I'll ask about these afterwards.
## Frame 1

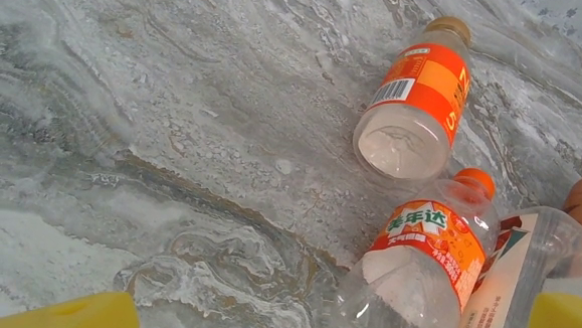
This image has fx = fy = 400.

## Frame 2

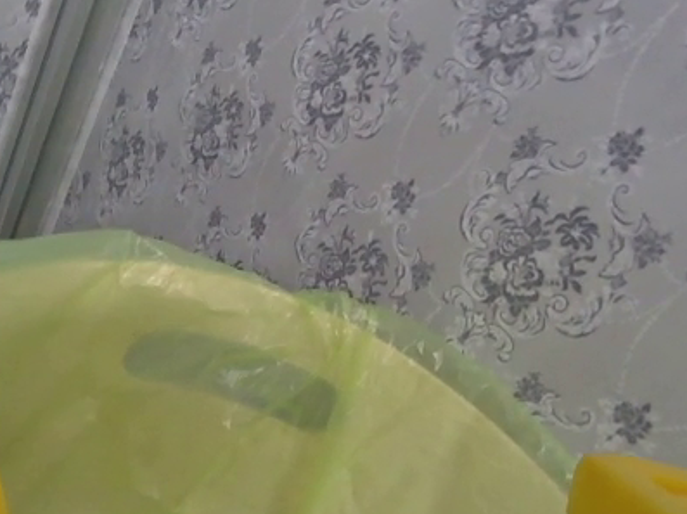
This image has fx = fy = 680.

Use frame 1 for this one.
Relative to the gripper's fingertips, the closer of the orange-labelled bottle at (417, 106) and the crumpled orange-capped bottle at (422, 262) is the crumpled orange-capped bottle.
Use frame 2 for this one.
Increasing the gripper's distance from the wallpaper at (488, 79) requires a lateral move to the left.
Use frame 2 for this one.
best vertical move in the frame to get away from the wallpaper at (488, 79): down
